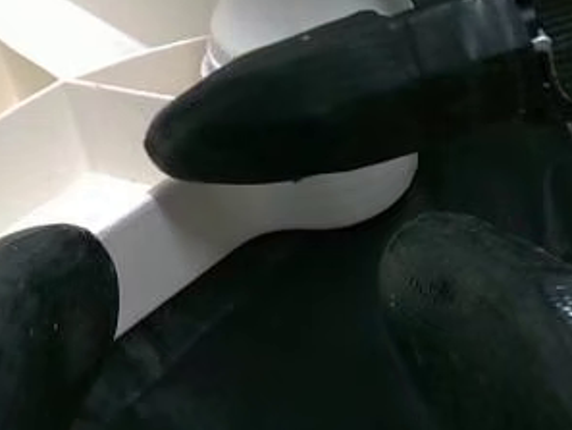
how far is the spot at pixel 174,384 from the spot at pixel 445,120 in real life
Roughly 4 inches
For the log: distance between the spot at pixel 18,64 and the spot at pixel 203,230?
Roughly 3 inches
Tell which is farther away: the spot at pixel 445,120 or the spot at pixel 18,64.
The spot at pixel 18,64
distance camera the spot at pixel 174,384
Roughly 7 inches
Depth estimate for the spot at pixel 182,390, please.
Roughly 7 inches
